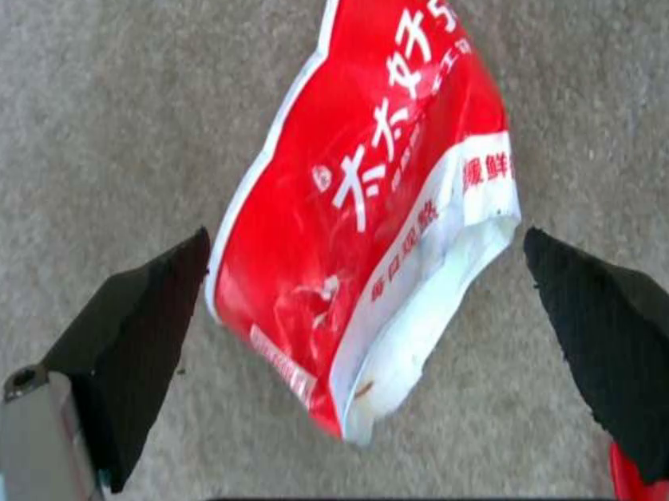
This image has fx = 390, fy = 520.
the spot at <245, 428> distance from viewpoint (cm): 20
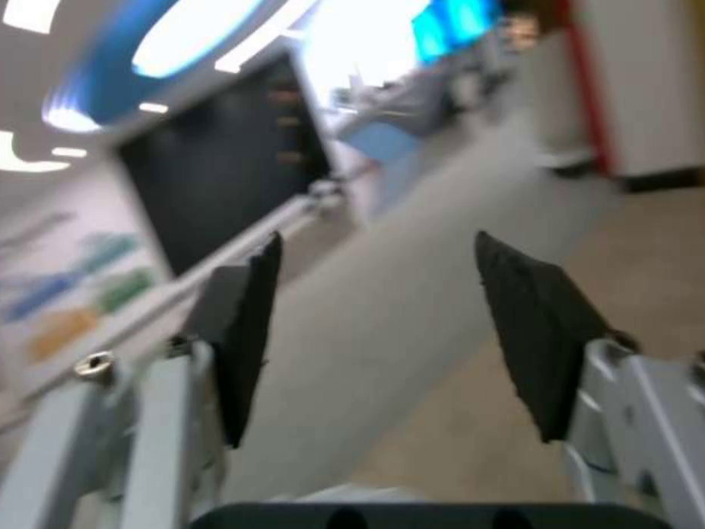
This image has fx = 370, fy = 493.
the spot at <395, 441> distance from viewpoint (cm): 91
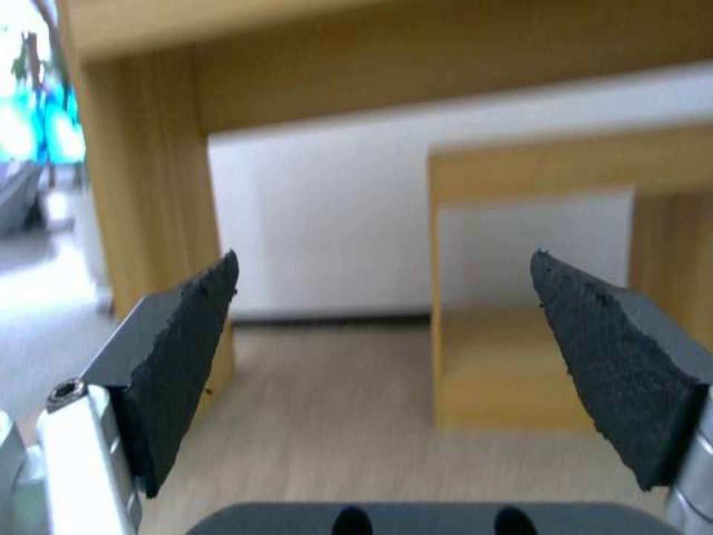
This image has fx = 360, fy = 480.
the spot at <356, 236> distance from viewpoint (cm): 129
